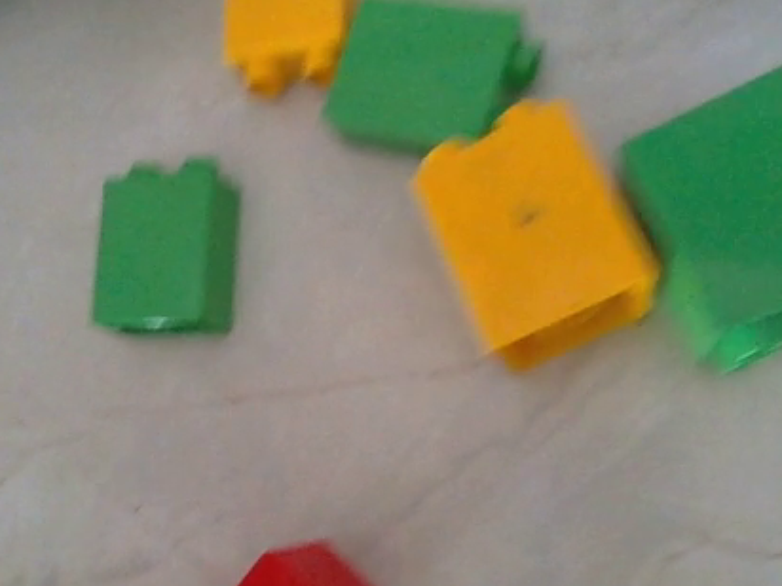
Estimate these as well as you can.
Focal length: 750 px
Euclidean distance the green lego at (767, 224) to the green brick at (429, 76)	3.1 in
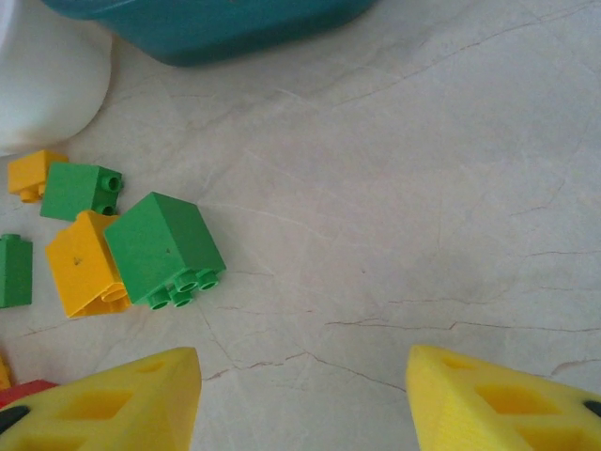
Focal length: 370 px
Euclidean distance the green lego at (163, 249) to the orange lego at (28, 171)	4.9 in
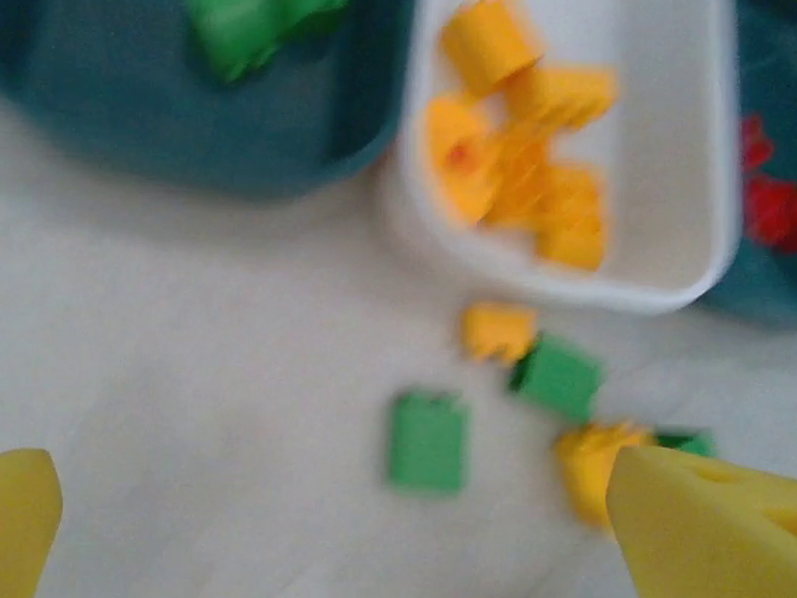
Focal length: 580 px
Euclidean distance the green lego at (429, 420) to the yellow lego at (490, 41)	7.2 in
